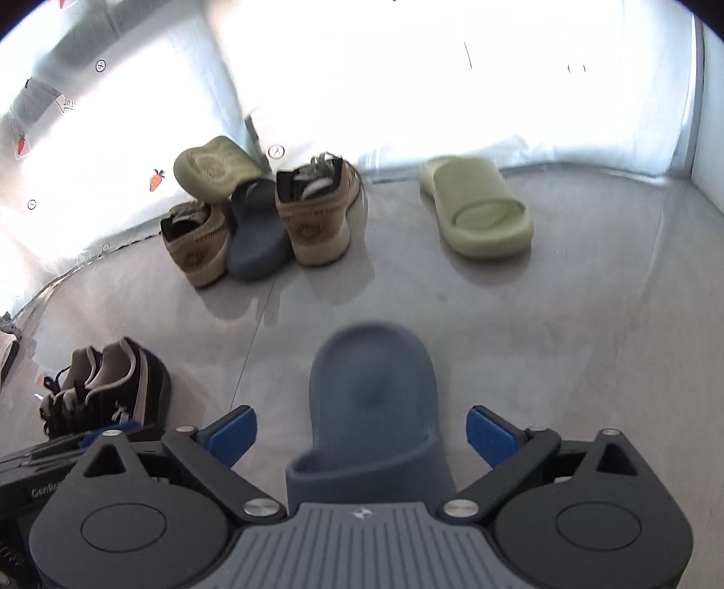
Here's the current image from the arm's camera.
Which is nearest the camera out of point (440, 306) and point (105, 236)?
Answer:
point (440, 306)
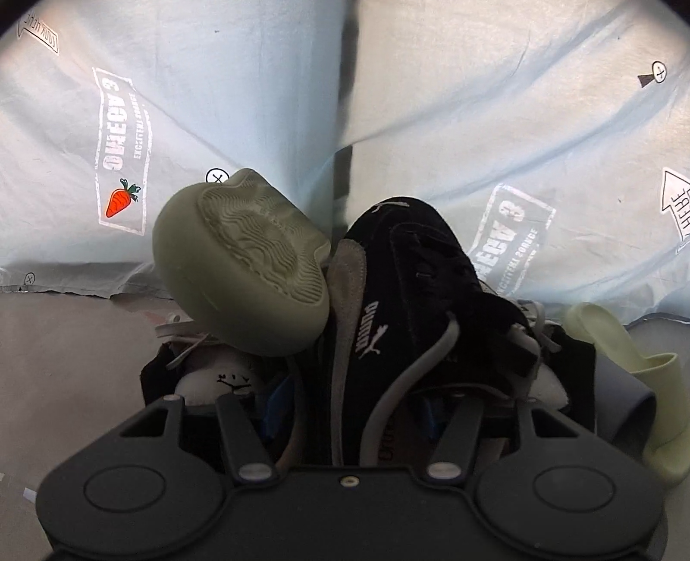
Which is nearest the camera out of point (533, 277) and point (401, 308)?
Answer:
point (401, 308)
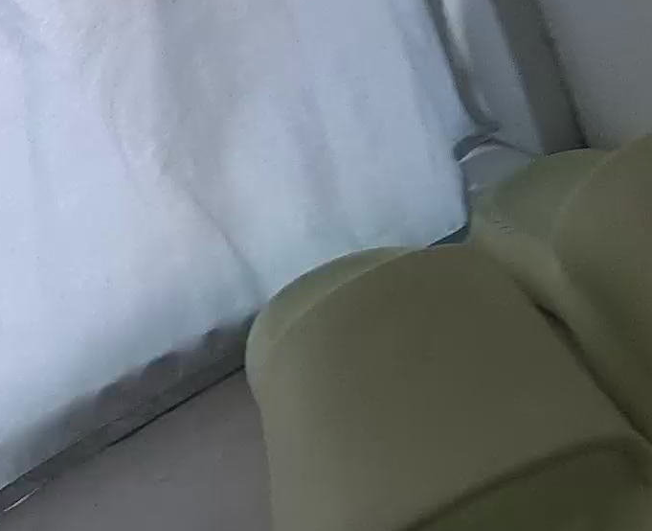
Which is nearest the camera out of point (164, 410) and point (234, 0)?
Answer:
point (234, 0)
